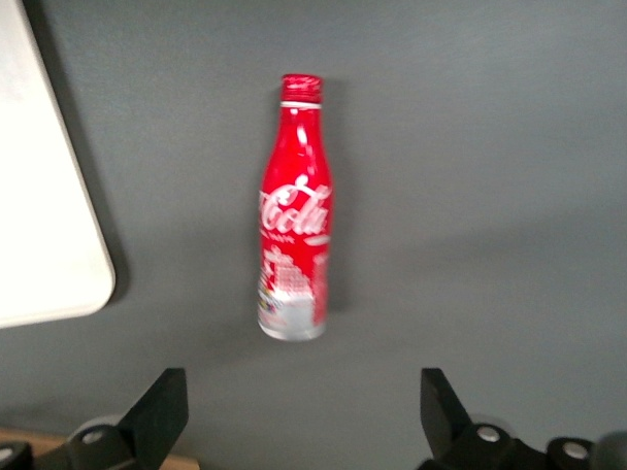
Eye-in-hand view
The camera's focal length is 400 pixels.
I'm trying to figure out if the point at <558, 247> or the point at <252, 440> is closer to the camera. Which?
The point at <558, 247>
In terms of distance to the camera, which is greater: the point at <325, 407> or the point at <575, 130>?
The point at <325, 407>
Depth to the point at <574, 436>, please. Report lengths in millimetres. No need to be exact.
373 mm
Checking: how far is the point at <129, 166> from my camera right now in millimetres? No need to be exact.
306 mm
